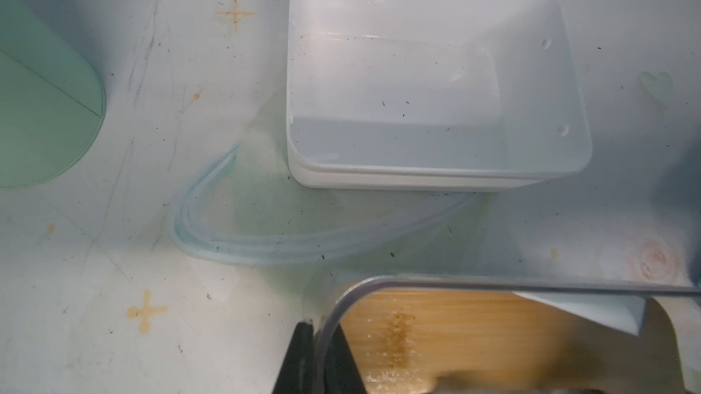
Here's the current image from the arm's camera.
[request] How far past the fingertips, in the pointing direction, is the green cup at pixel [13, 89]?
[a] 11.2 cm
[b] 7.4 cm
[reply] b
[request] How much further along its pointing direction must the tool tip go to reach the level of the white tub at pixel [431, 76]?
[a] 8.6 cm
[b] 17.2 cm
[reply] b
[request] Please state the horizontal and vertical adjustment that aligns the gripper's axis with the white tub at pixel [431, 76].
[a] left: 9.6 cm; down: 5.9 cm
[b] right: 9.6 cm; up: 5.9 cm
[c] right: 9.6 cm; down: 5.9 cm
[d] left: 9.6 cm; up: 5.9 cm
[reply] b
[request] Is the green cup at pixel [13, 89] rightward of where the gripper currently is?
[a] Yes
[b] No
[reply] b
